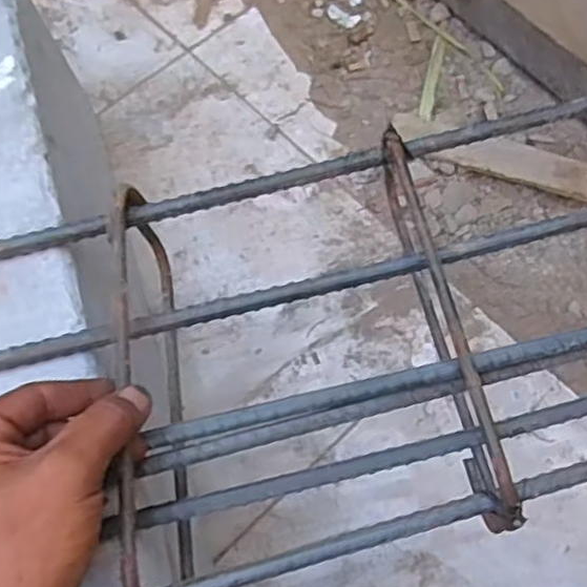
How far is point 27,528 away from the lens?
0.998 ft

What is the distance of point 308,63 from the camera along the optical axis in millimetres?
753

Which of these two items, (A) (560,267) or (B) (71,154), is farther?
(A) (560,267)

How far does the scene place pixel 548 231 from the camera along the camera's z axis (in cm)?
42.0

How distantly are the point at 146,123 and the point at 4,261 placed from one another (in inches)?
12.47

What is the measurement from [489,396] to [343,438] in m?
0.129

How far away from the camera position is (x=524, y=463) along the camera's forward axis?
56.2 cm

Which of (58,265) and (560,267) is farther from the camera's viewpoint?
(560,267)

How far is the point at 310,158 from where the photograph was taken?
70.4 centimetres

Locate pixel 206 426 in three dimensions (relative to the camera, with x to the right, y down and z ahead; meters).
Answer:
(-0.045, 0.072, 0.388)

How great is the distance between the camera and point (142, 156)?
72.0 cm

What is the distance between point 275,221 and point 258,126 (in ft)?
0.348

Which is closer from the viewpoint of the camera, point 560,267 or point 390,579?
point 390,579

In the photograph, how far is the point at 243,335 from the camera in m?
0.636

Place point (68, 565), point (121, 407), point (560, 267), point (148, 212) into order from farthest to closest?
point (560, 267) → point (148, 212) → point (121, 407) → point (68, 565)

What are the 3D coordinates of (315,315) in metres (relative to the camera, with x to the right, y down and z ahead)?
(0.021, 0.020, 0.635)

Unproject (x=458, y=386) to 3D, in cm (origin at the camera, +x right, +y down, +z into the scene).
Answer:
(9.1, 5.2, 38.3)

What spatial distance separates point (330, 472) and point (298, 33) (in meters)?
0.541

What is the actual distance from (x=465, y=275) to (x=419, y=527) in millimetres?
325

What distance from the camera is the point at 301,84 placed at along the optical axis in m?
0.734

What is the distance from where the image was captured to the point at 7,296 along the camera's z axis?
44.9cm

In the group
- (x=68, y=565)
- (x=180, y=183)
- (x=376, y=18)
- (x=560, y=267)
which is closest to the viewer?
(x=68, y=565)

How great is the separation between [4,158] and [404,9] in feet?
1.540
